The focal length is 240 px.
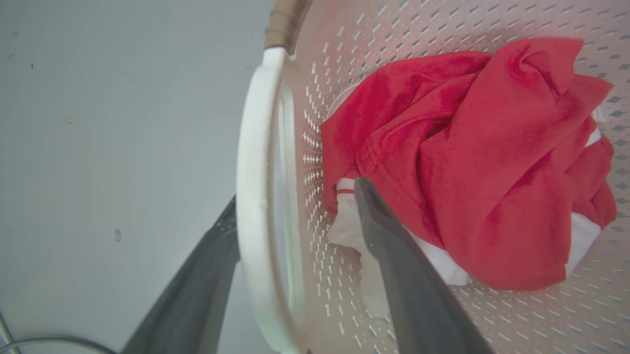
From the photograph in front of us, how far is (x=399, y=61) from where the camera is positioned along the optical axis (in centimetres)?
19.2

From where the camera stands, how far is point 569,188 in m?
0.153

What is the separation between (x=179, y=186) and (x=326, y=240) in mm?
184

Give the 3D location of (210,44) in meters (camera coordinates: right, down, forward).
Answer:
(-0.116, -0.141, 0.268)

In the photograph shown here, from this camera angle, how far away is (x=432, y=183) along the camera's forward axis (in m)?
0.161

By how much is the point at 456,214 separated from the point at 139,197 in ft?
1.046

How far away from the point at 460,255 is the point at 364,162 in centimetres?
9.3

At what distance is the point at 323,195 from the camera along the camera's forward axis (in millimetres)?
191

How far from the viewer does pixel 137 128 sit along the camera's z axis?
0.917ft

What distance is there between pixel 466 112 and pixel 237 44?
23.7cm

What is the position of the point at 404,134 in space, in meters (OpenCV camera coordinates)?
(0.065, -0.026, 0.173)

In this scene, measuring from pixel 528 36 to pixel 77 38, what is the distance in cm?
47.6

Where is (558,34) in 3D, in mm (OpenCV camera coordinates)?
(175, -97, 160)

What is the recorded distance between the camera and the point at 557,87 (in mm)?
154

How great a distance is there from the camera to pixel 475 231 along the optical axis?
0.508 ft

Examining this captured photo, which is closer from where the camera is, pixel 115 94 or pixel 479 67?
pixel 479 67

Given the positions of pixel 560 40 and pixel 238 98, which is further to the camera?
pixel 238 98

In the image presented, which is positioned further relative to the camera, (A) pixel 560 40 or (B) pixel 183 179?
(B) pixel 183 179

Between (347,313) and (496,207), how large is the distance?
0.121 m

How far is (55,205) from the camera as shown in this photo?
284mm

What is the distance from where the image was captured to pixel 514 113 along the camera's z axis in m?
0.149
